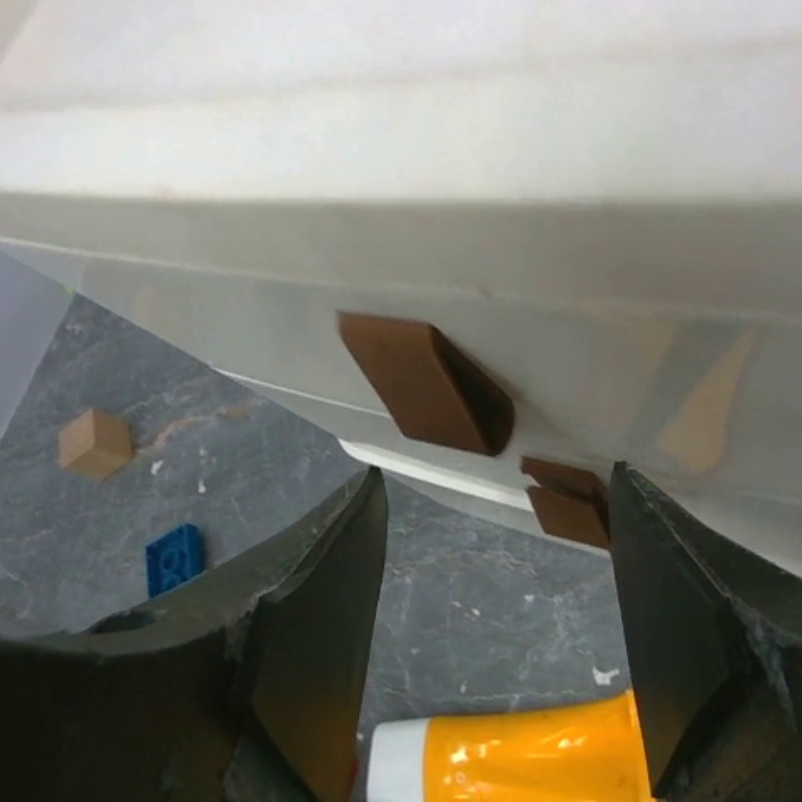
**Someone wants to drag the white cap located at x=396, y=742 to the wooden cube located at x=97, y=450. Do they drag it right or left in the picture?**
left

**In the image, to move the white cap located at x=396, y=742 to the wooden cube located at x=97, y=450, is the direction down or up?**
up

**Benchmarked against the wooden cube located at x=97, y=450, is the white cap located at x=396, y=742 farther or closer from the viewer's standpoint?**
closer

